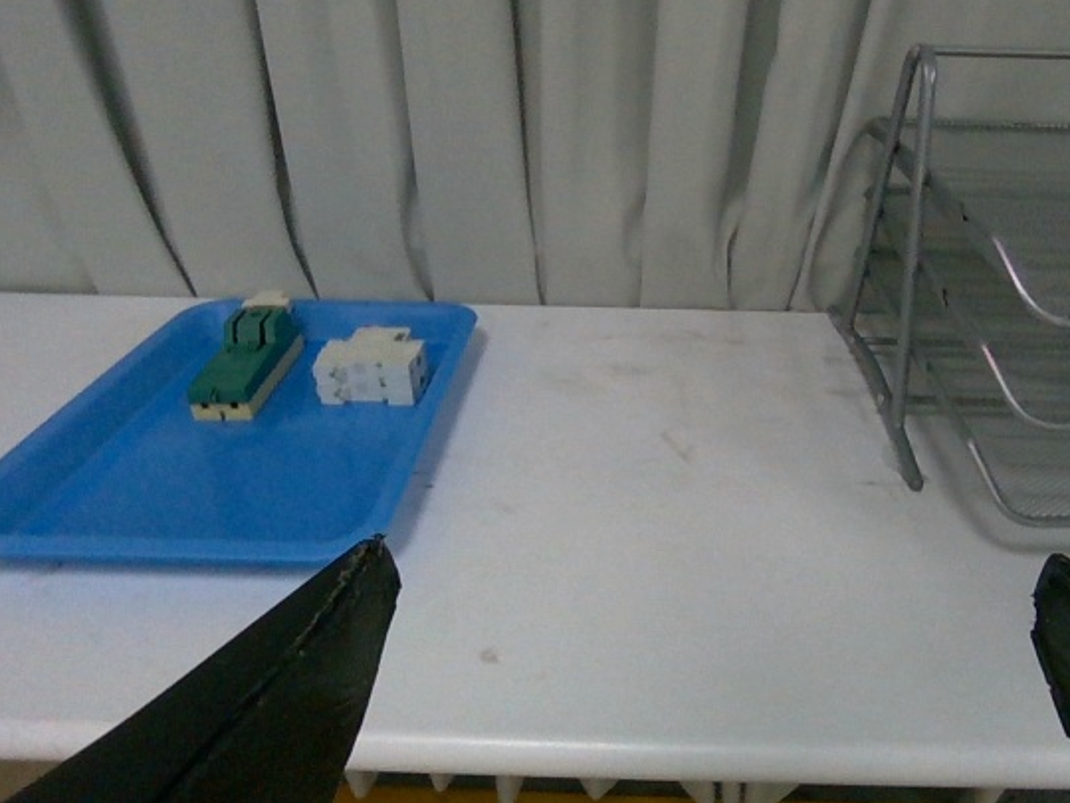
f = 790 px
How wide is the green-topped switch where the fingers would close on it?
Around 5.6 centimetres, I'd say.
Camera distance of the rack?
Around 53.7 centimetres.
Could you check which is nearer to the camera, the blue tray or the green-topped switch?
The blue tray is nearer the lens.
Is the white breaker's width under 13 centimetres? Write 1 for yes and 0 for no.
1
